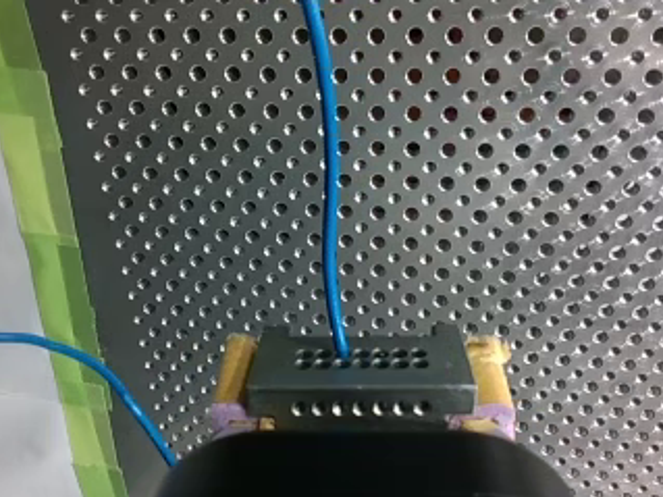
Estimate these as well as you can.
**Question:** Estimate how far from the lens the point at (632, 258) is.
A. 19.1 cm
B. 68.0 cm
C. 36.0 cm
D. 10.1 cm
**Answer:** C

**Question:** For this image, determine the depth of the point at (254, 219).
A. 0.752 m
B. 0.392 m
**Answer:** B

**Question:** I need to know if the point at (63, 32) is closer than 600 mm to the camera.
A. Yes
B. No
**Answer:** A

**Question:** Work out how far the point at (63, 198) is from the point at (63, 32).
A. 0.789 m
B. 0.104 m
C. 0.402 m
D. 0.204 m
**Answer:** B

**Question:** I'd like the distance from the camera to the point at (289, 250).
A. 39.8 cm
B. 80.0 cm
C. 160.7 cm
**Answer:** A

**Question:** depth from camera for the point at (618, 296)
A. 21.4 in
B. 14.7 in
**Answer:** B

